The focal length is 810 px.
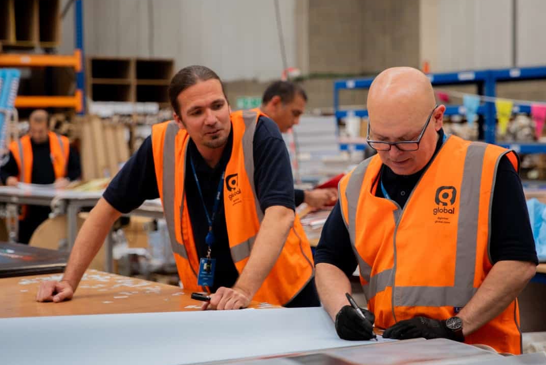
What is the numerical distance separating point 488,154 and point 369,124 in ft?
1.21

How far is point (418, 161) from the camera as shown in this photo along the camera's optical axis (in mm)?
2380

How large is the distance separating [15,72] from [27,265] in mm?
5508

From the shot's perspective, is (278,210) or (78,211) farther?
(78,211)

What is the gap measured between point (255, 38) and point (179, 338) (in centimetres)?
1556

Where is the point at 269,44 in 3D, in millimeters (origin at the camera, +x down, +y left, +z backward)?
(-2951, 65, -17308)

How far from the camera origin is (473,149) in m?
2.39

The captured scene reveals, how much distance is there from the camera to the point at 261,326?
213 centimetres

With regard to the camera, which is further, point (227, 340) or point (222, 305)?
point (222, 305)

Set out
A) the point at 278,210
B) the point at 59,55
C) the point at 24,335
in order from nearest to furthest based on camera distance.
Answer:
the point at 24,335
the point at 278,210
the point at 59,55

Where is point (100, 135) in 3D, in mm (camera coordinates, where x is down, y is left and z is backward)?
(-684, 2493, -11730)

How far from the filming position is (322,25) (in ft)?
56.7

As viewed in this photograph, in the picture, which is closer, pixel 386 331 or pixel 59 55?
pixel 386 331

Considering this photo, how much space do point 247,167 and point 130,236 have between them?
602 cm

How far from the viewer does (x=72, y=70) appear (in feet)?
46.9

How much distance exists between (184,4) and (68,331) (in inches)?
599

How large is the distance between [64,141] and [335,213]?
666cm

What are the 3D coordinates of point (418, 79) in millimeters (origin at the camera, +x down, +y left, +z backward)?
(-295, -416, -2288)

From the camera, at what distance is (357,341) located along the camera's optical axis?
2069 mm

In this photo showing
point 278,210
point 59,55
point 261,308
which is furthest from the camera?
point 59,55

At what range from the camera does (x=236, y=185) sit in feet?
10.0

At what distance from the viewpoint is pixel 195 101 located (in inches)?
114

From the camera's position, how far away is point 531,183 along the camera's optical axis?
7763 mm
